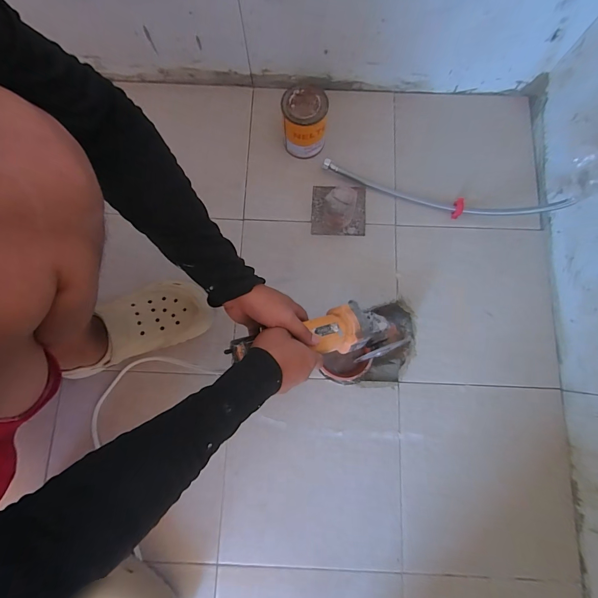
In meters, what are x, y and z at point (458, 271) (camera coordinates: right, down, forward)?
(0.292, -0.050, 0.597)

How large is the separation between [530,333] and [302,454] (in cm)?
45.0

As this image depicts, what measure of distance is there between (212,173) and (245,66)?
20.6 cm

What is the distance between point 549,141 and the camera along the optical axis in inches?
22.65

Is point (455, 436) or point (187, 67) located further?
point (187, 67)

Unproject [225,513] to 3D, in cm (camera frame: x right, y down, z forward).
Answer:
(-11.8, 34.6, 52.9)

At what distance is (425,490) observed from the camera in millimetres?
521

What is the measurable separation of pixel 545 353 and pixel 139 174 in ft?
2.204

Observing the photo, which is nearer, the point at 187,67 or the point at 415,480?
the point at 415,480

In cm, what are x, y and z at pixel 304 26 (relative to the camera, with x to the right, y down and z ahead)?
(1.0, -44.2, 53.2)

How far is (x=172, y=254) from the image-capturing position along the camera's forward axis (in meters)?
0.391

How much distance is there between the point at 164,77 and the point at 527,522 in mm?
1013

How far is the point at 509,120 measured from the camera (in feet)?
2.060

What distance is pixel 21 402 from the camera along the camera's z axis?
1.114 feet

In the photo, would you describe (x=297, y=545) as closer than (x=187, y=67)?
Yes

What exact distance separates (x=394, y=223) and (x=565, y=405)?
1.357 ft

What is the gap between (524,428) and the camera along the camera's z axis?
1.775 feet

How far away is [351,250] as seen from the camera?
1.982 ft

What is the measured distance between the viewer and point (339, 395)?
1.861 feet

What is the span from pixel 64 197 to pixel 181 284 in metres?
0.354

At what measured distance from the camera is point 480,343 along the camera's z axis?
579mm
